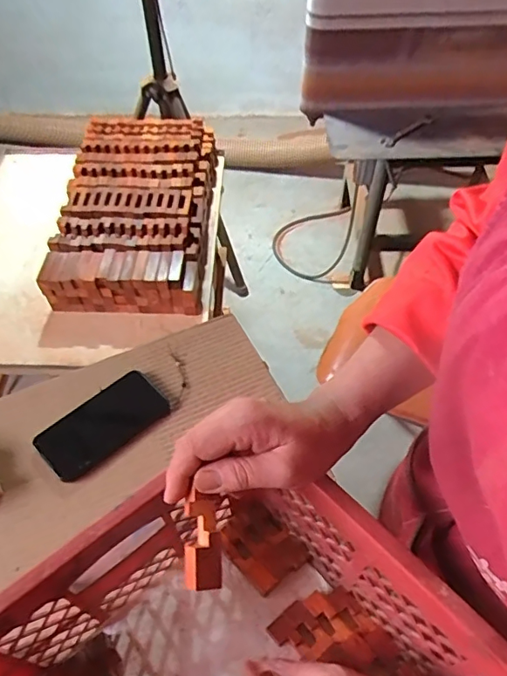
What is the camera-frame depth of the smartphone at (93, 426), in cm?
64.4
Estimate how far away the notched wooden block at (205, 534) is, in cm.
36.5
